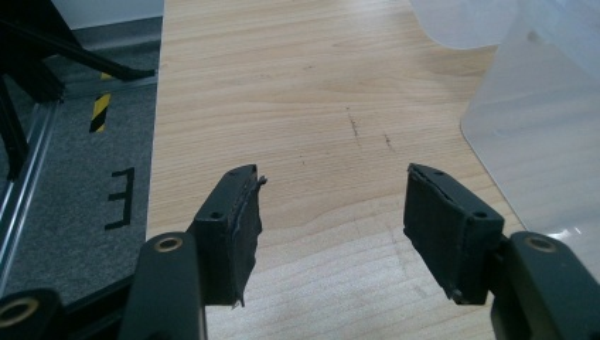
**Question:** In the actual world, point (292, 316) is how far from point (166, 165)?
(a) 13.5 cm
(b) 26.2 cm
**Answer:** a

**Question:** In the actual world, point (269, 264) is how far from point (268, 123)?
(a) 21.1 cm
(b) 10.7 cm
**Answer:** b

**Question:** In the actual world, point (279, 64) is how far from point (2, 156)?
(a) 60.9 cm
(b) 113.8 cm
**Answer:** b

